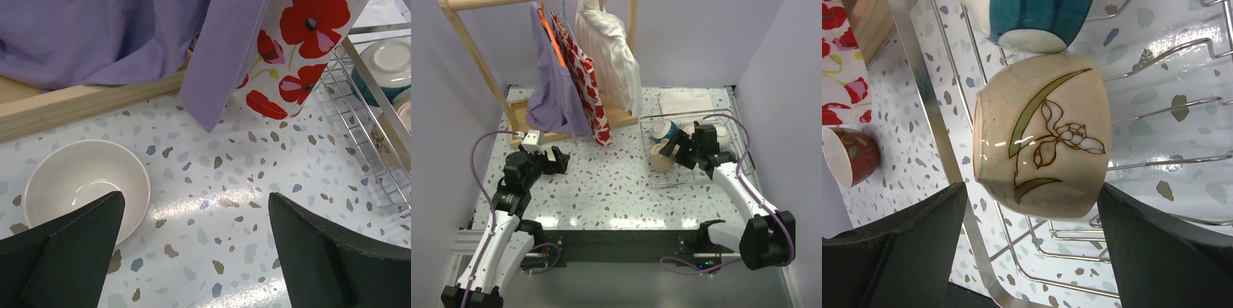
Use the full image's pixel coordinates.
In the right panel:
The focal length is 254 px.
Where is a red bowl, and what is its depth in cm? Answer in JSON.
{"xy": [850, 157], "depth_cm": 42.4}
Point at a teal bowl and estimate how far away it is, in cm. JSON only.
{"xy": [1034, 19], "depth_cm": 12.9}
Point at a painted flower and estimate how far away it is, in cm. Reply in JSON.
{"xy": [1047, 153], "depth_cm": 12.0}
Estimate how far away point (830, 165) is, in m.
0.482
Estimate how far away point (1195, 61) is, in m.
0.182
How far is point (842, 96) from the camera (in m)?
0.252
